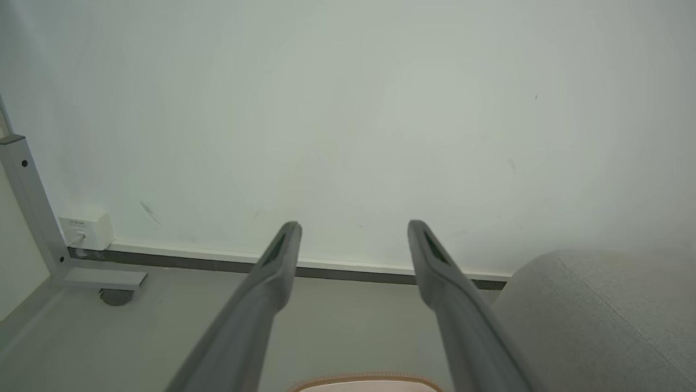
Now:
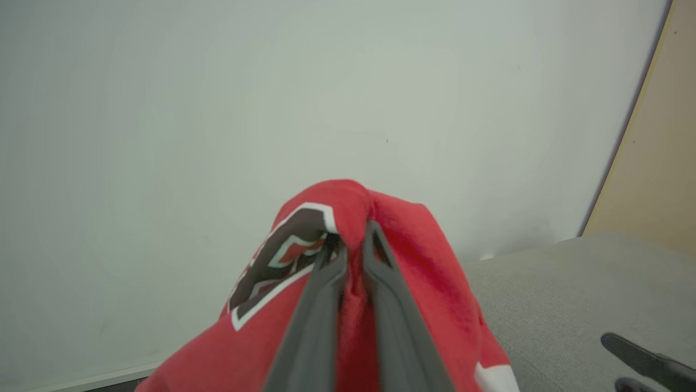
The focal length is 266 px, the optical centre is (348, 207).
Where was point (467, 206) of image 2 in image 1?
[611, 192]
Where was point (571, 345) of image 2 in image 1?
out of view
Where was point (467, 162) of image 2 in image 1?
[628, 138]
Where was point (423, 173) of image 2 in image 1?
[568, 141]
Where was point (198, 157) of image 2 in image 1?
[353, 86]
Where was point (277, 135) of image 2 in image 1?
[425, 74]
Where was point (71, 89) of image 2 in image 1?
[272, 13]
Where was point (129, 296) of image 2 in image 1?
[278, 196]
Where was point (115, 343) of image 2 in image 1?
[260, 231]
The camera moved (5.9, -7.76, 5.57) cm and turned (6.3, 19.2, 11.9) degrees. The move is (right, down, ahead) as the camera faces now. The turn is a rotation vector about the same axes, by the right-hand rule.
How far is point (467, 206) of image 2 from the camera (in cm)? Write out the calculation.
Same point in image 1: (611, 192)
Lens distortion: too large to triangulate
Depth ≈ 91.0 cm
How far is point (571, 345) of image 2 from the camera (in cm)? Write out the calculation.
Same point in image 1: out of view, so can't triangulate
Depth ≈ 41.1 cm
